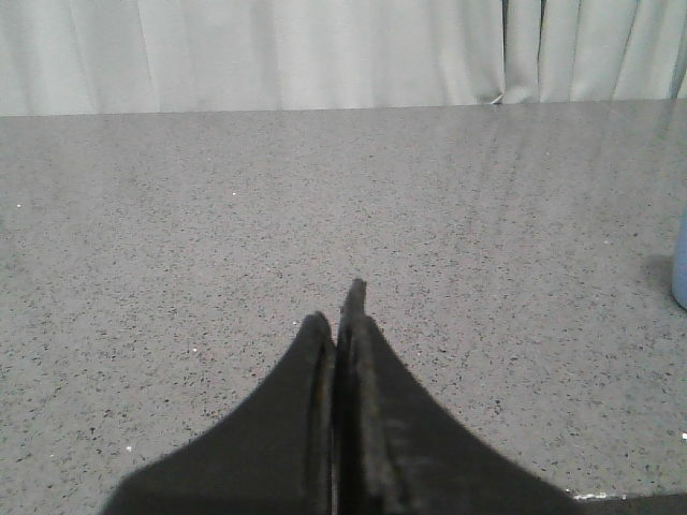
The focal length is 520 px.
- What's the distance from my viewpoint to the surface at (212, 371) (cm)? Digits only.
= 34.9
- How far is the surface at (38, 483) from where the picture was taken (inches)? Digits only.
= 11.1
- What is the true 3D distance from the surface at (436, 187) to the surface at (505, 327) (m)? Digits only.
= 0.232
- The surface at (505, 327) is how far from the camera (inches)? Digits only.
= 15.1
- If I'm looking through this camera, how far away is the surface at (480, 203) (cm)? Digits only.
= 54.6
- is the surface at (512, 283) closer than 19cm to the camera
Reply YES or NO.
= NO.
